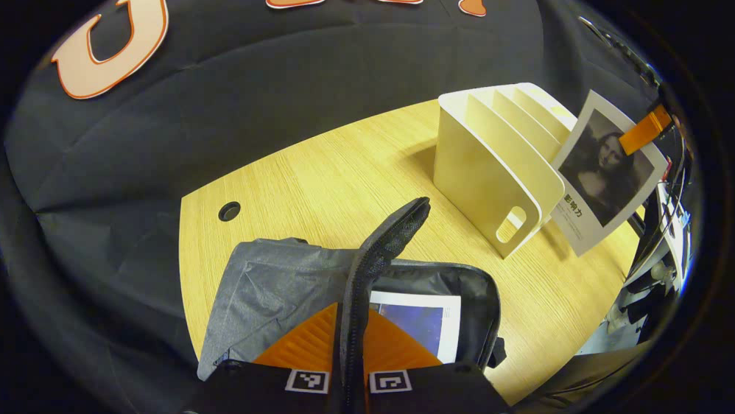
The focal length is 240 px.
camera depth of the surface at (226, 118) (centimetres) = 39.9
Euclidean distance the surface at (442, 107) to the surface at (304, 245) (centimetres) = 32.5
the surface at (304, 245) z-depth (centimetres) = 35.1
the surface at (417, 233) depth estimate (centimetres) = 38.9
